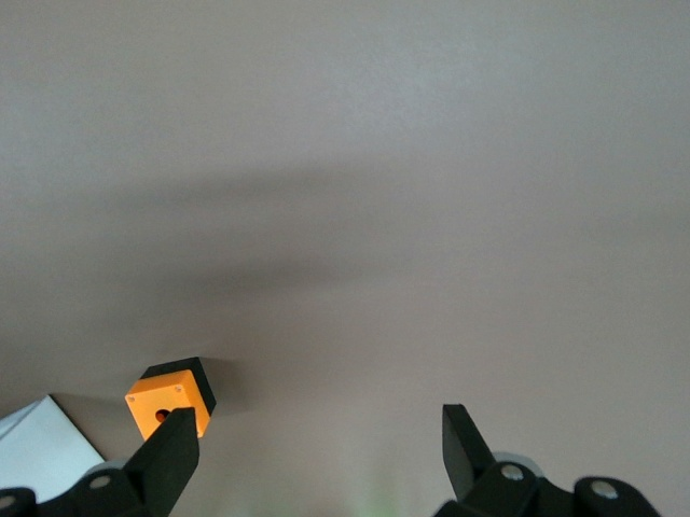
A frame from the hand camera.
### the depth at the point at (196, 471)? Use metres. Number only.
0.605

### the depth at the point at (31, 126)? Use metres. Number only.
0.459

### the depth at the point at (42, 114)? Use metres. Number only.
0.455

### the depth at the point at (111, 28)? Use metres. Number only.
0.430

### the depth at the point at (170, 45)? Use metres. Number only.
0.436

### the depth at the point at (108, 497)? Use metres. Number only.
0.099

